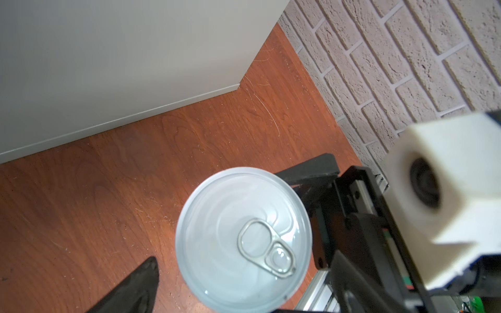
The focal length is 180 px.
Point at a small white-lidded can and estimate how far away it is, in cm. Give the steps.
Pixel: (244, 229)
Opposite edges: (175, 239), (311, 239)
Span in pixels = 311 - 175 = 136 px
Actual span: about 7.6 cm
Depth = focal length * actual span / span in pixels = 180 * 7.6 / 136 = 10.1 cm
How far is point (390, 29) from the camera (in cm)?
43.0
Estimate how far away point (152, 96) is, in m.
0.261
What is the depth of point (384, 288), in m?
0.089
